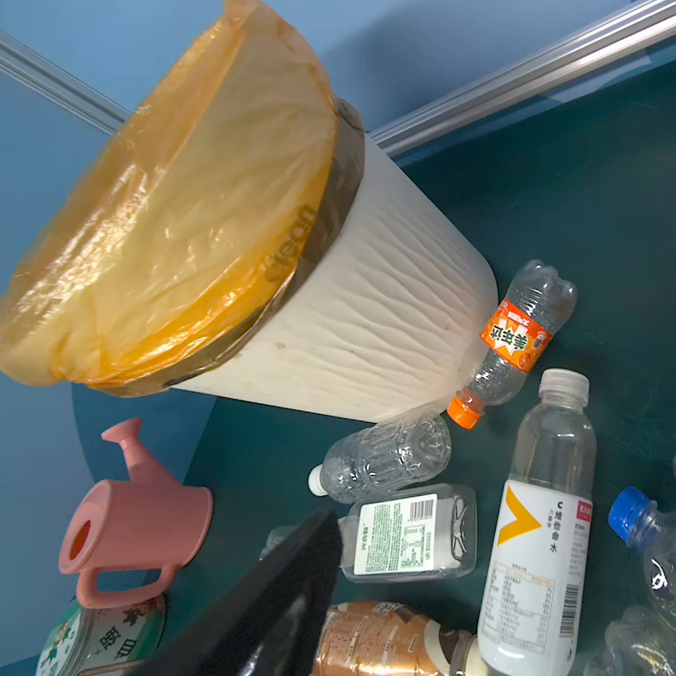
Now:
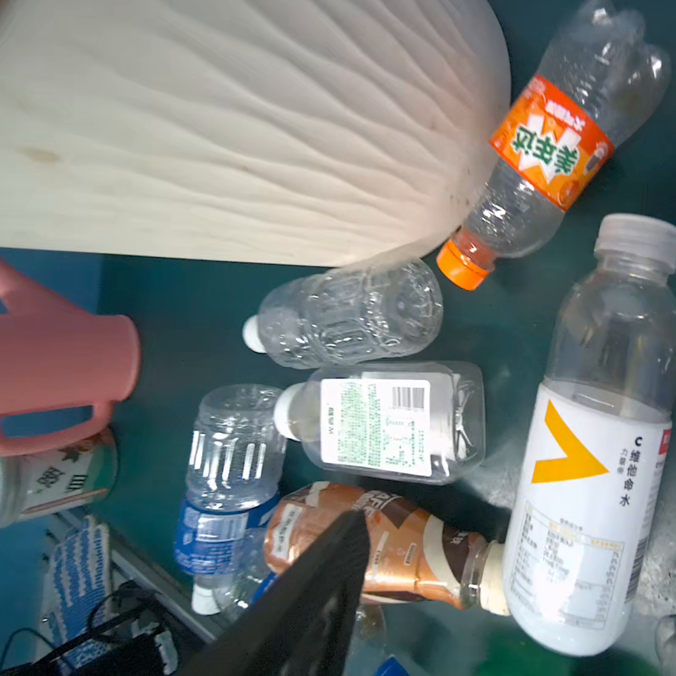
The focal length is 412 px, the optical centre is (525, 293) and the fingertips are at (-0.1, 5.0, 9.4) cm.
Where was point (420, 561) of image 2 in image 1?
[420, 649]
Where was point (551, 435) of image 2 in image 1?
[508, 508]
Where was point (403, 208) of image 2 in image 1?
[428, 375]
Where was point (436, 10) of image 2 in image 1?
[451, 272]
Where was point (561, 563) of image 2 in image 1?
[513, 598]
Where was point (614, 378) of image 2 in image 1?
[548, 469]
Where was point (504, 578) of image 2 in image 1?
[479, 636]
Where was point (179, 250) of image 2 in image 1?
[301, 400]
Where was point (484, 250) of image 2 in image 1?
[477, 401]
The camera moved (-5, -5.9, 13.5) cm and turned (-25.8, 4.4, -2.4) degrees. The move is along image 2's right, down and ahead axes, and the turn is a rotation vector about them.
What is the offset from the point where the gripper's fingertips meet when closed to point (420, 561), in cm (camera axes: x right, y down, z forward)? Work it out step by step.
Same point in image 1: (420, 649)
Lens distortion: small
Corrected for the turn = (420, 649) rotated by (25.8, -4.4, 2.4) degrees = (404, 403)
Disparity in y = 403 − 561 = -158 px
Pixels from centre = 403 − 293 = 110 px
Depth = (focal length × move down − pixels from centre × move ahead) / disparity = (412 × (-5.9) − 110 × 13.5) / (-158) = (-2430.8 − 1485) / (-158) = -3915.8 / (-158) = 24.8 cm
Right of the camera ≈ -6.3 cm
Down from the camera ≈ 15.2 cm
Offset = (right, down, depth) − fingertips = (-6.3, 15.2, 24.8) − (-0.1, 5.0, 9.4) = (-6.2, 10.2, 15.4) cm
Is that point where the fingertips would close? no
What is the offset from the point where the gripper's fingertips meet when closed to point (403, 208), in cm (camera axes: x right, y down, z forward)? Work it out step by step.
Same point in image 1: (428, 375)
Lens distortion: small, but non-square pixels can throw off triangulation
Depth ≈ 23.1 cm
Right of the camera ≈ -6.8 cm
Down from the camera ≈ -4.5 cm
Offset = (right, down, depth) − fingertips = (-6.8, -4.5, 23.1) − (-0.1, 5.0, 9.4) = (-6.7, -9.5, 13.7) cm
Is that point where the fingertips would close? no
